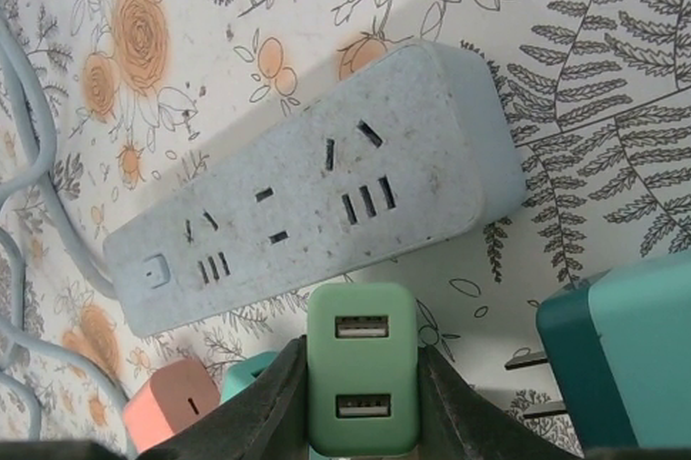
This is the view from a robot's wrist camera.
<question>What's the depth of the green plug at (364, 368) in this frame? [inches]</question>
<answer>5.0 in</answer>
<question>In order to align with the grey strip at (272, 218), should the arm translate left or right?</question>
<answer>Left</answer>
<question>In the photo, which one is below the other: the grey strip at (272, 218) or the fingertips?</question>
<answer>The fingertips</answer>
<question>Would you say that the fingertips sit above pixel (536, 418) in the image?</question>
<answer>Yes</answer>
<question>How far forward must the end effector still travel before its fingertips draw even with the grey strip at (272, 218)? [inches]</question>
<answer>1.4 in</answer>
